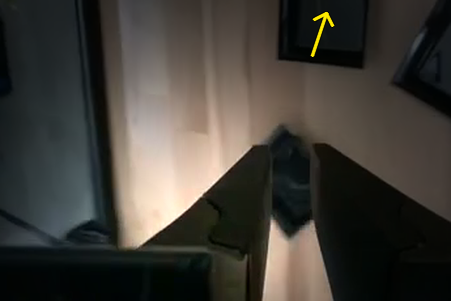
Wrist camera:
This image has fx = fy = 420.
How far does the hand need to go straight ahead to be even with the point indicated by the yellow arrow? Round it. About 18 cm.
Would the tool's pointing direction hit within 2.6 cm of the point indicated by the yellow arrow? no
